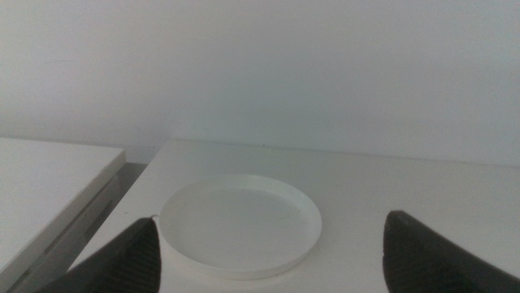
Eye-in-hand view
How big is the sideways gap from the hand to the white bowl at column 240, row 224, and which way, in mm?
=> The side-to-side move that centers the gripper on the white bowl at column 240, row 224 is 28 millimetres left.
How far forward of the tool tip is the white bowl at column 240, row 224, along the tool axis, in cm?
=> The along-axis distance from the fingertips to the white bowl at column 240, row 224 works out to 27.0 centimetres.
